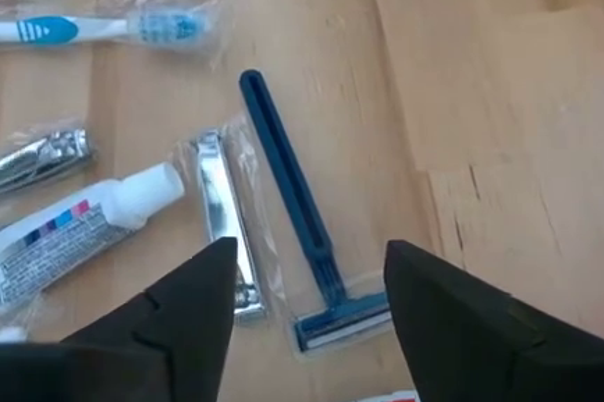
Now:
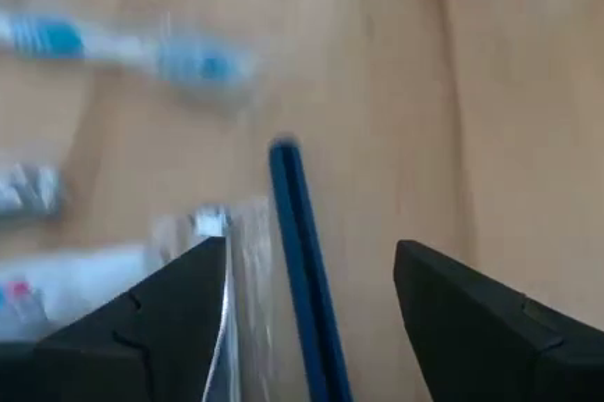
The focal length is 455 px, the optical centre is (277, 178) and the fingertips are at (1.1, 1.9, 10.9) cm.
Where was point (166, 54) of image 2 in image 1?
[146, 27]
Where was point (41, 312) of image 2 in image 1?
[103, 219]
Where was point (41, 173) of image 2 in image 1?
[73, 133]
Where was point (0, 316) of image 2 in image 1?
[75, 229]
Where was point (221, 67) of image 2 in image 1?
[192, 27]
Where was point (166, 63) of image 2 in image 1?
[148, 33]
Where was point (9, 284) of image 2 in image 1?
[74, 206]
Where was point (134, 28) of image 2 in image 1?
[116, 11]
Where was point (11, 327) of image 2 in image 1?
[85, 234]
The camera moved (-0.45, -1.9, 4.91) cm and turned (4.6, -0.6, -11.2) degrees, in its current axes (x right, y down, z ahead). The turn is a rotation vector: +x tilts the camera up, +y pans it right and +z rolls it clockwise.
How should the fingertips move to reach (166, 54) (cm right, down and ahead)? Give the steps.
In image 1: (146, 27)
Lens distortion: small
With the camera's turn undone = (146, 27) rotated by (-4.6, 0.6, 11.2) degrees = (182, 45)
Parallax in x = 182 - 166 = 16 px
Pixels from centre = 182 - 277 = -95 px
Depth = (focal length * move right - pixels from centre * move ahead) / parallax = (455 * (-0.45) - (-95) * 4.91) / 16 = (-204.75 - (-466.45)) / 16 = 261.7 / 16 = 16.4 cm
Right of the camera = (x - centre x) * depth / focal length = (166 - 277) * 16.4 / 455 = -4.0 cm
Down from the camera = (y - centre y) * depth / focal length = (54 - 178) * 16.4 / 455 = -4.5 cm
From the fingertips = (right, down, depth) - fingertips = (-4.0, -4.5, 16.4) - (1.1, 1.9, 10.9) = (-5.1, -6.4, 5.5) cm
Would closing now pinch that exact spot? no
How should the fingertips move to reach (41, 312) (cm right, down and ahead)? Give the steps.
In image 1: (103, 219)
Lens distortion: small
With the camera's turn undone = (103, 219) rotated by (-4.6, 0.6, 11.2) degrees = (99, 221)
Parallax in y = 221 - 312 = -91 px
Pixels from centre = 221 - 178 = 43 px
Depth = (focal length * move down - pixels from centre * move ahead) / parallax = (455 * (-1.9) - 43 * 4.91) / (-91) = (-864.5 - 211.13) / (-91) = -1075.63 / (-91) = 11.8 cm
Right of the camera = (x - centre x) * depth / focal length = (41 - 277) * 11.8 / 455 = -6.1 cm
Down from the camera = (y - centre y) * depth / focal length = (312 - 178) * 11.8 / 455 = 3.5 cm
From the fingertips = (right, down, depth) - fingertips = (-6.1, 3.5, 11.8) - (1.1, 1.9, 10.9) = (-7.2, 1.6, 0.9) cm
Would closing now pinch that exact spot? no
